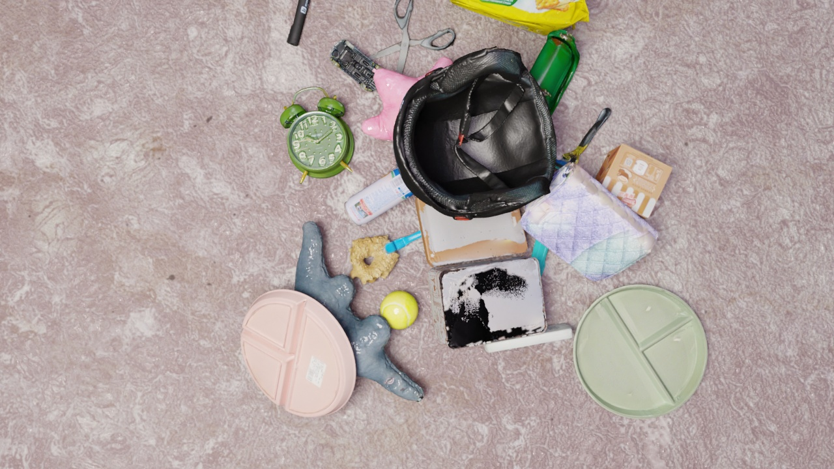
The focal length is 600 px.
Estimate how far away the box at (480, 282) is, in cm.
98.9
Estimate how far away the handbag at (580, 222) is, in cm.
97.3
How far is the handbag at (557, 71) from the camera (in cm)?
99.2
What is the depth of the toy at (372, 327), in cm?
100.4
